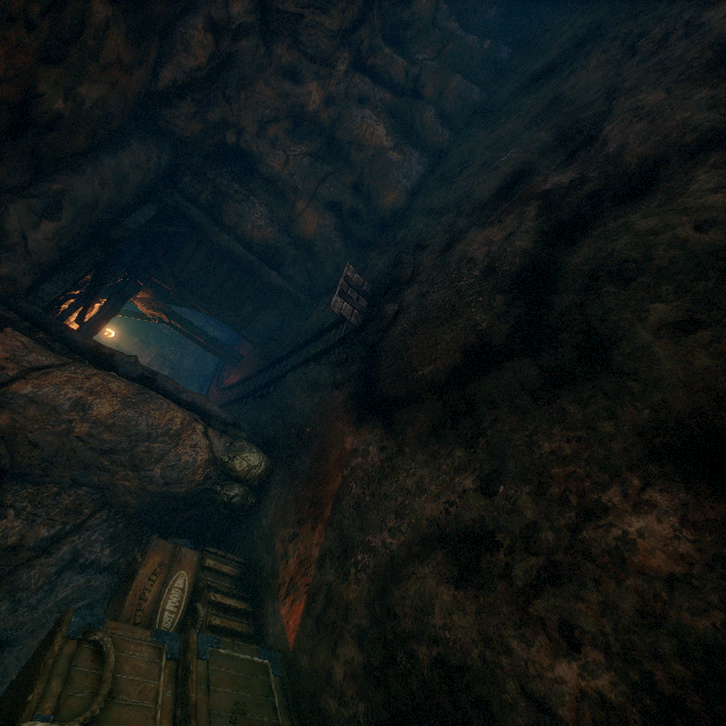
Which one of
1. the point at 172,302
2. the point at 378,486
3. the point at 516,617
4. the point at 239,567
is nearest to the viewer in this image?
the point at 516,617

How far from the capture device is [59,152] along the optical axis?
17.6 ft

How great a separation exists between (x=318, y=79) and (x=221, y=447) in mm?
8283

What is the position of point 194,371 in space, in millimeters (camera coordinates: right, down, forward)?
(-7860, 397, 16938)

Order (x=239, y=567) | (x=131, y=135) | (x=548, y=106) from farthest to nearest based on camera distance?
(x=131, y=135), (x=548, y=106), (x=239, y=567)

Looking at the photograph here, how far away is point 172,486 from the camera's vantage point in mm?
5359

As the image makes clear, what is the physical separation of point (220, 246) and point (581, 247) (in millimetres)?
8006

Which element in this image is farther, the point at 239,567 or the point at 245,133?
the point at 245,133

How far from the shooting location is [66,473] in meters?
5.00

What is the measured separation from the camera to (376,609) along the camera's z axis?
110 inches

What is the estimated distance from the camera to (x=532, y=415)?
2814mm

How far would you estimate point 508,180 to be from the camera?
17.2 ft

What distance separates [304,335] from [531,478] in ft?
22.1

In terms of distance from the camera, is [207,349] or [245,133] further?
[207,349]

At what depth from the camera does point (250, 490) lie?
551 centimetres

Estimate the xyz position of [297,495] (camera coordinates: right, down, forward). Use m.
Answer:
(-0.84, 1.70, 4.66)

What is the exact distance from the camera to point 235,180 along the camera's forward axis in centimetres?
894

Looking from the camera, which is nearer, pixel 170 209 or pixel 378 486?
pixel 378 486

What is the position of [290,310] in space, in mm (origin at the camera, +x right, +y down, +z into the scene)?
(-2067, -1513, 10414)

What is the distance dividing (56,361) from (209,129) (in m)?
5.81

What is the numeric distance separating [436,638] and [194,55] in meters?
8.80

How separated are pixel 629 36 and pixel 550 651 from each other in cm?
706

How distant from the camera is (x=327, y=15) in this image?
23.9 ft
